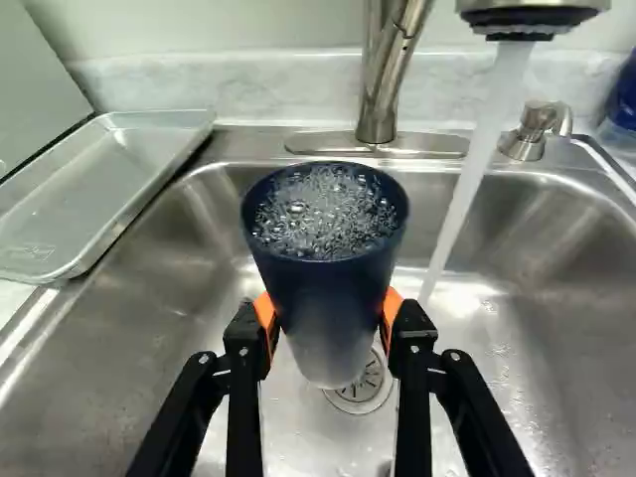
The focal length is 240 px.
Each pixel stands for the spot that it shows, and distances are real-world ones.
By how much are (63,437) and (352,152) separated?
16.78 inches

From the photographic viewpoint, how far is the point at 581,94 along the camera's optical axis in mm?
314

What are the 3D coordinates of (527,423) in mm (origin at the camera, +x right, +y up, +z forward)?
(257, -224, 296)

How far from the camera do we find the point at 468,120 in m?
0.363

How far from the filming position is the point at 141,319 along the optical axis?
291 millimetres

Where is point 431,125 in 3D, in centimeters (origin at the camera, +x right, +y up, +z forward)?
(16.7, 19.7, 37.5)

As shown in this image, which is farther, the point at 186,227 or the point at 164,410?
the point at 186,227

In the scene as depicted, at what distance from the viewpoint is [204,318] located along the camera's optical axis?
0.384 meters

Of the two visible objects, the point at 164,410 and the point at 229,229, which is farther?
the point at 229,229

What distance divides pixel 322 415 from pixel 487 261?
346 millimetres

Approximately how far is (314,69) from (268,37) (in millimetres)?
82

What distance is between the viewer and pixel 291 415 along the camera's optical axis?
33.0 cm

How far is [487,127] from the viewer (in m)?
0.112

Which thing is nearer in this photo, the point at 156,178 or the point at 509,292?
the point at 156,178

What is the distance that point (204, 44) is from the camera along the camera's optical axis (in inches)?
14.11

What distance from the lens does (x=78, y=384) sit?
22.3cm

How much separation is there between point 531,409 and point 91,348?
1.719ft

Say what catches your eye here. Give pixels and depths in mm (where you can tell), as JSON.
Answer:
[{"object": "metal tray", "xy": [100, 193], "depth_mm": 339}, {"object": "dark blue cup", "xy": [324, 283]}, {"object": "sink", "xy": [571, 328], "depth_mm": 287}, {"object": "faucet post", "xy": [383, 98], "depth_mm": 263}]
